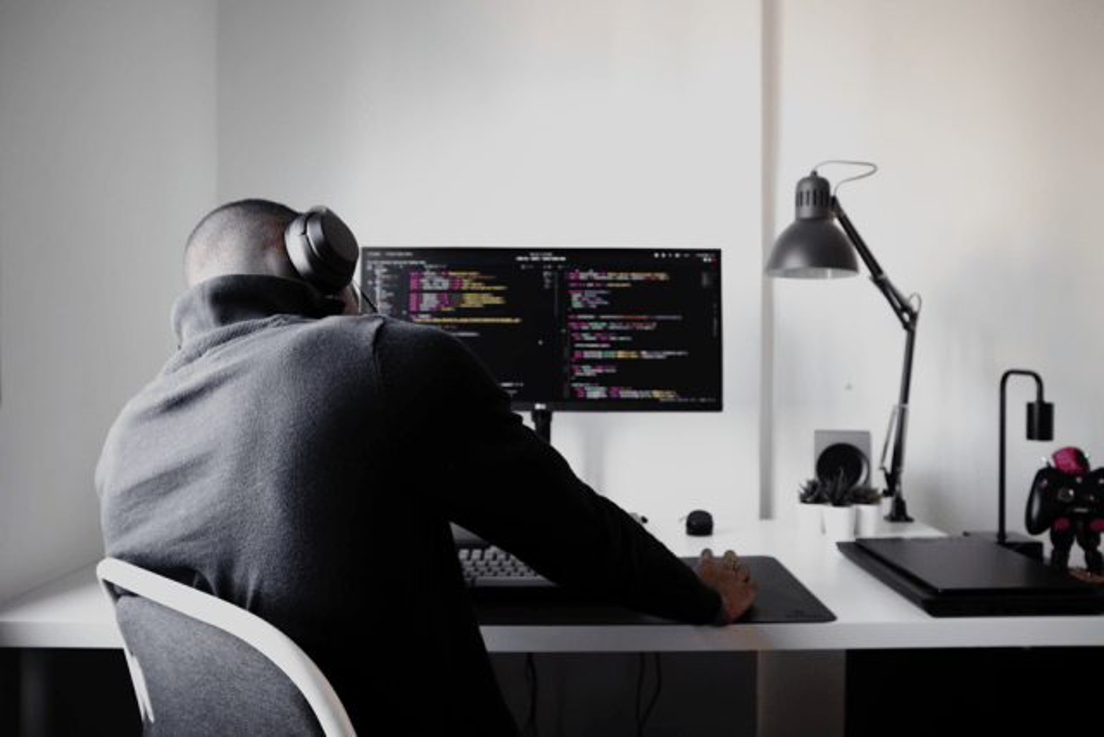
**How long is the ultrawide monitor, as best you can tell?**
Approx. 731 mm.

**how far between the keyboard at pixel (497, 570) and the hoodie sleeve at pixel (523, 484)**
Approx. 346 mm.

**What is the depth value of the ultrawide monitor?**
Approx. 1639 mm.

**Figure out whether the hoodie sleeve at pixel (523, 484) or the keyboard is nearer the camera.**
The hoodie sleeve.

**What is the length of the desk lamp at pixel (837, 261) at its widest or tallest, whichever is longer?**
Approx. 678 mm.

**What's the z-distance of the desk lamp at pixel (837, 261) from the camera?**
Approx. 1531 mm.

